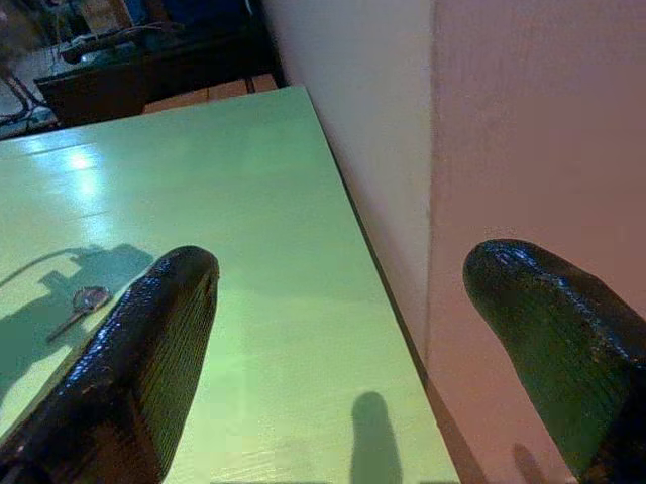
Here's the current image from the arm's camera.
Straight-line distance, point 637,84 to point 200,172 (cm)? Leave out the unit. 36.4
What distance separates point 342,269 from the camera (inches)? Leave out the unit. 11.3
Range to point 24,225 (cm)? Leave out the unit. 39.2
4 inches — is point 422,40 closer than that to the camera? no
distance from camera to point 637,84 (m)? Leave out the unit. 0.194
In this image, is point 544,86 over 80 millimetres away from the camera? yes
